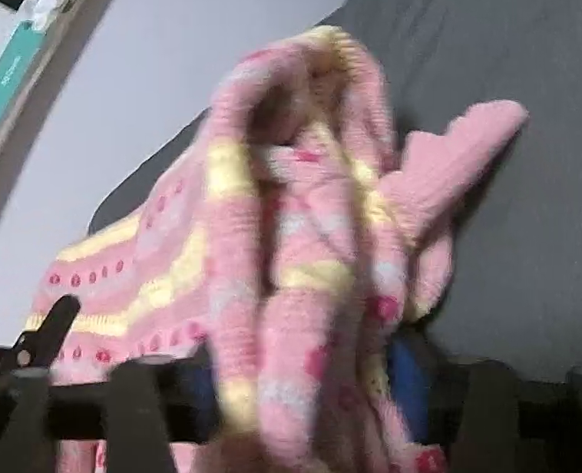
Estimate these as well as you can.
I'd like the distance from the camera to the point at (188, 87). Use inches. roughly 29.9 in
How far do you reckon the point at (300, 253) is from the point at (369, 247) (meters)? roughly 0.022 m
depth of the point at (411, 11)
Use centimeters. roughly 22.6 cm
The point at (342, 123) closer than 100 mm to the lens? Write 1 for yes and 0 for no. 0
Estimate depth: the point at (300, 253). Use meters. roughly 0.129 m
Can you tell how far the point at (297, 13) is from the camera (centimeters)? roughly 90.8 cm
